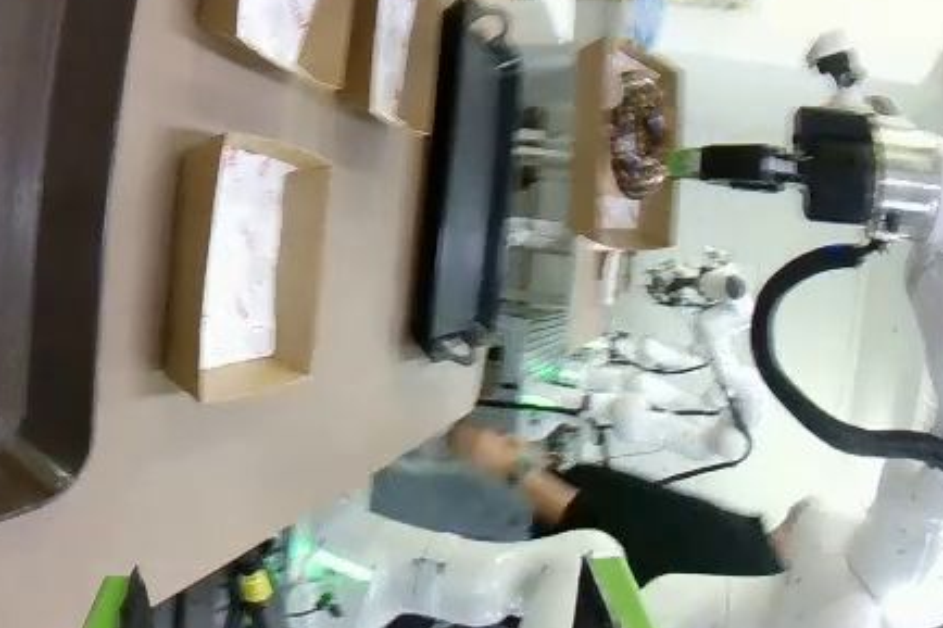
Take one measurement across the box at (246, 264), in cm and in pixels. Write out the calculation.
Physical size ≈ 15.5 cm
Opposite edges: (236, 397), (256, 137)
Size in the image = sqrt((256 - 236)^2 + (397 - 137)^2) = 261 px
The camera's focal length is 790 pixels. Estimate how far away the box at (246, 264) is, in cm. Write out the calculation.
Depth = focal length * physical size / size in the image = 790 * 15.5 / 261 = 46.9 cm
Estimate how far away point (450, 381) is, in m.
0.95
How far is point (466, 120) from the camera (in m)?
0.84
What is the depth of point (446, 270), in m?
0.85
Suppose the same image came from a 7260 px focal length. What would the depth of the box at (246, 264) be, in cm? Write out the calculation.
Depth = focal length * physical size / size in the image = 7260 * 15.5 / 261 = 431.1 cm
